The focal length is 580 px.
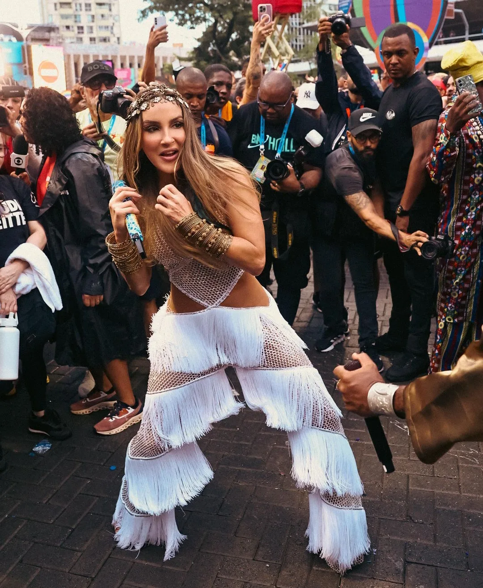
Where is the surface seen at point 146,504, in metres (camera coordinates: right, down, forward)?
(-0.42, 0.94, 2.57)

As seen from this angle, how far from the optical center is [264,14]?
5.50m

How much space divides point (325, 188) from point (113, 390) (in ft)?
7.39

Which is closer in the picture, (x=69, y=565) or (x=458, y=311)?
(x=69, y=565)

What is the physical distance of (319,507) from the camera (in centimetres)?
254

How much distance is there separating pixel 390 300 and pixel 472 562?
380 cm

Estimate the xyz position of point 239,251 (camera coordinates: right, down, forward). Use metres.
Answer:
(-0.01, -0.16, 2.21)

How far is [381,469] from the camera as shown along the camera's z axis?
10.7 feet

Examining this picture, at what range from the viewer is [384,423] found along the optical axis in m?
3.74

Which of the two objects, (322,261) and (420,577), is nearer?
(420,577)

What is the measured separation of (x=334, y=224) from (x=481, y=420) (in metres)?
3.35

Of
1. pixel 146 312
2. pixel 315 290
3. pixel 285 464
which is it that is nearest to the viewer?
pixel 285 464

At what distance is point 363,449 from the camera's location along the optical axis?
347cm

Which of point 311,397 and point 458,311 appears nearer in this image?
point 311,397

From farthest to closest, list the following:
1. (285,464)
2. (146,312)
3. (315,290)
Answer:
1. (315,290)
2. (146,312)
3. (285,464)

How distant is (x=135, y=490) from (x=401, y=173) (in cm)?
295

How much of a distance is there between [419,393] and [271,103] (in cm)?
326

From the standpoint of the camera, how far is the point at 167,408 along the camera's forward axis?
248cm

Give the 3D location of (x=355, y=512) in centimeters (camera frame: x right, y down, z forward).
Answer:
(50, 95, 251)

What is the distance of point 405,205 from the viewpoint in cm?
414

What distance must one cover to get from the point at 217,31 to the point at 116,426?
93.3 ft

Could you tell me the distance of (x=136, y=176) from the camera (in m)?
2.53

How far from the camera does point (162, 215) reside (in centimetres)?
243
